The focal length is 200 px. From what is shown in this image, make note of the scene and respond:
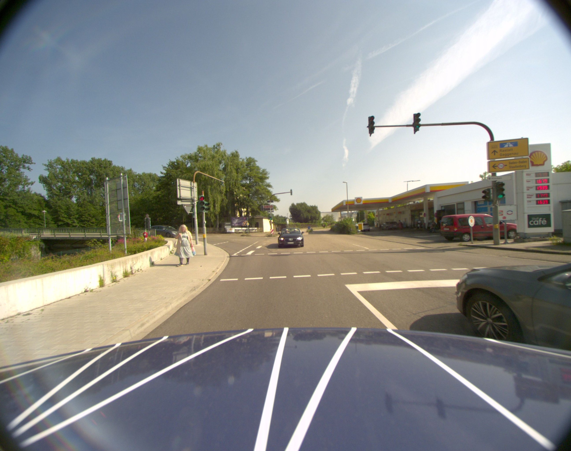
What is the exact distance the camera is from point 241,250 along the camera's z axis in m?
13.9

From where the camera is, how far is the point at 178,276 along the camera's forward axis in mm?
6766

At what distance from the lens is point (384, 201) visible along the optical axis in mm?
35607

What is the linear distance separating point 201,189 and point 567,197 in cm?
3647

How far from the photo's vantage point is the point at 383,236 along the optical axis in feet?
65.4

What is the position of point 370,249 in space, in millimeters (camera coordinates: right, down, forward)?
(5047, 1278, 12016)

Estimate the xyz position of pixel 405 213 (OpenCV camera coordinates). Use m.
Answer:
(20.74, -2.54, 34.95)

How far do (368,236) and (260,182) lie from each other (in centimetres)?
2324

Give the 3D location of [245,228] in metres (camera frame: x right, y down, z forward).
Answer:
(-8.08, 0.15, 38.88)

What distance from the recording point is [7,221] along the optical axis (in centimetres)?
6076

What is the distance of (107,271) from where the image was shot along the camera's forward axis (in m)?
5.36

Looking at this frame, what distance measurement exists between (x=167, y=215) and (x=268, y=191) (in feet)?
62.3

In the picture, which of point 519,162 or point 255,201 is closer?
point 519,162

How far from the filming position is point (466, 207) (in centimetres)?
1851

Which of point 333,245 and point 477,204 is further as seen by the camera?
point 477,204

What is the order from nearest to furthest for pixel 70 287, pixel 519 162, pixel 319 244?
1. pixel 70 287
2. pixel 519 162
3. pixel 319 244

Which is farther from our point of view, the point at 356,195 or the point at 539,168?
the point at 356,195

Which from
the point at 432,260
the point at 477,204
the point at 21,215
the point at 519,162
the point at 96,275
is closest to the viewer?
the point at 96,275

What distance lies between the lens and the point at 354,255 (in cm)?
974

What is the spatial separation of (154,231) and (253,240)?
33.5ft

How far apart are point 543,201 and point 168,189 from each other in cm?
4740

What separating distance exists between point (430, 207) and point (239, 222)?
3099 centimetres

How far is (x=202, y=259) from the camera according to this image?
10293mm
